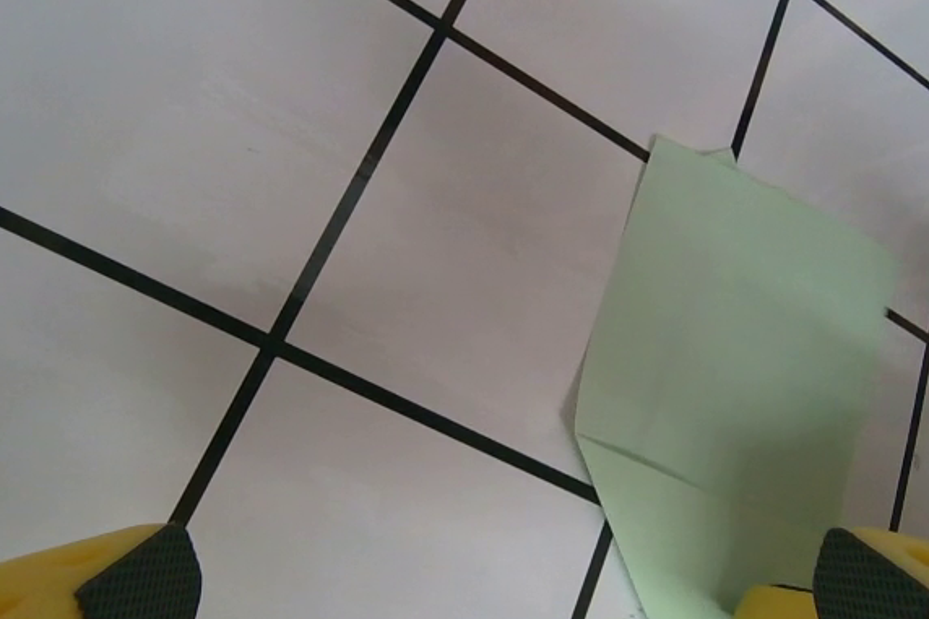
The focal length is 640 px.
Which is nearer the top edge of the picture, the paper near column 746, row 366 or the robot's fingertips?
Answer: the paper near column 746, row 366
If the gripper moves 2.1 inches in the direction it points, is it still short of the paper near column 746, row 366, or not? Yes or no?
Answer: yes
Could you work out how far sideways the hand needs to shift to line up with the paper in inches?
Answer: right: 2.9 inches
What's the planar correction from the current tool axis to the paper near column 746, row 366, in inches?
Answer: right: 2.9 inches and down: 1.1 inches
